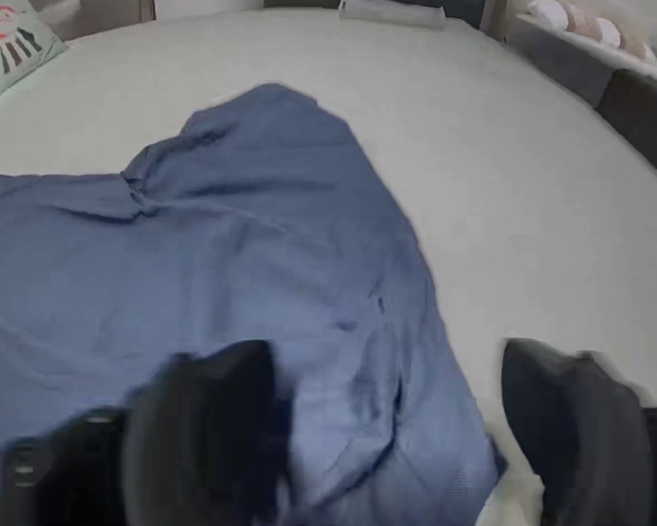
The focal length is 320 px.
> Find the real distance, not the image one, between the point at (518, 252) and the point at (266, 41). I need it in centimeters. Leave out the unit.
61.2
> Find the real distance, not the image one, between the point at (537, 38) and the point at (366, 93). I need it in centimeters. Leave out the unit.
210.2
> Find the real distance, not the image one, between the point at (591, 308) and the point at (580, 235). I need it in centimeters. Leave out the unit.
7.6
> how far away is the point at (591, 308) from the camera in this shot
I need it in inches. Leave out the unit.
6.7
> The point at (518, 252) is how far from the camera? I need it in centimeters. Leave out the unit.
20.4
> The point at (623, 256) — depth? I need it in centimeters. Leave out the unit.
19.4
